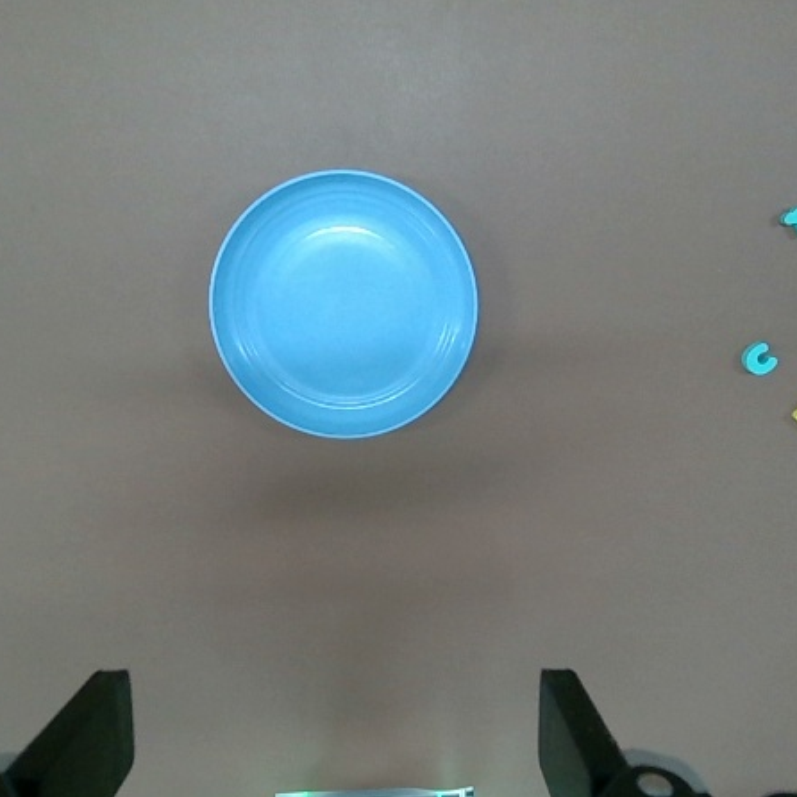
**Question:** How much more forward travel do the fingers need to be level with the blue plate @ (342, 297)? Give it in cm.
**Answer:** 37.2 centimeters

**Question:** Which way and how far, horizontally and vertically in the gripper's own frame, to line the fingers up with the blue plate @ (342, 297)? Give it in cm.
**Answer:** 2.0 centimeters left and 12.4 centimeters up

